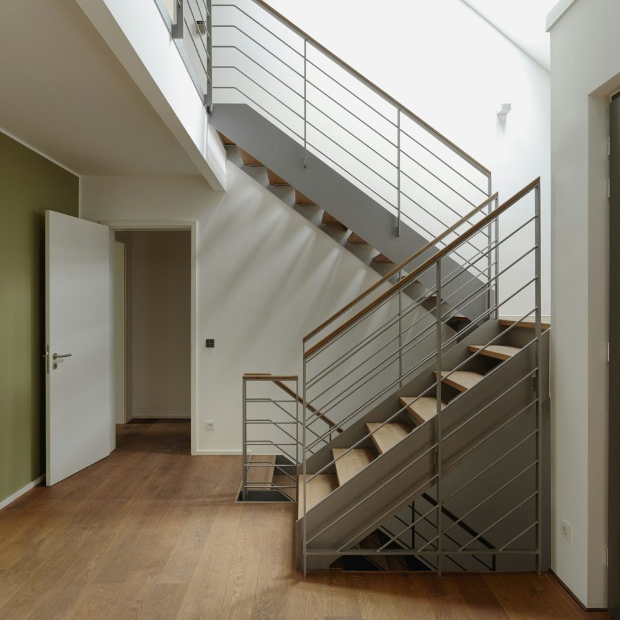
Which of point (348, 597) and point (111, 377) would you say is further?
point (111, 377)

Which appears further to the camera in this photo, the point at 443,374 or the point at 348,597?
the point at 443,374

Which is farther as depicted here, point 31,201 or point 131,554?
point 31,201

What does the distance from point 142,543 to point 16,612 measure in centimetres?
83

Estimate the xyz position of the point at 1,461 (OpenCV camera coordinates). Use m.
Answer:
(-2.14, 1.05, 4.00)

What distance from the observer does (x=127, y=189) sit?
17.9 feet

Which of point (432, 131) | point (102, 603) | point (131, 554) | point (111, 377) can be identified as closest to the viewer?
point (102, 603)

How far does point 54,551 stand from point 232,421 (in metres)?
2.28

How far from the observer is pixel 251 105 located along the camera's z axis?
18.4ft

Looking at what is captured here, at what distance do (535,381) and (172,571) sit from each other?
2121 mm

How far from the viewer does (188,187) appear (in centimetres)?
542

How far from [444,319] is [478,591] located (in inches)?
85.7

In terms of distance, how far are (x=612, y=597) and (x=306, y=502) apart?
1491mm

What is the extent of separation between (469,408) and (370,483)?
2.11 feet

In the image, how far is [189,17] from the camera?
5309mm

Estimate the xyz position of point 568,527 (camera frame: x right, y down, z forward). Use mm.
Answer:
(1231, 1035, 2754)

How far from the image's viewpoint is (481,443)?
297 cm

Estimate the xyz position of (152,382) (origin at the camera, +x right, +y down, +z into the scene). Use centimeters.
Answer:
(-202, 93, 743)

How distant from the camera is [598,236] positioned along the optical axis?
2.56 meters

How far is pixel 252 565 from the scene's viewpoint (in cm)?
308

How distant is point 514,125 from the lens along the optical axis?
5.52 m

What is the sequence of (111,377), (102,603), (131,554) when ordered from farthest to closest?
(111,377)
(131,554)
(102,603)

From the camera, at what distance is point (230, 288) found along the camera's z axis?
544 centimetres
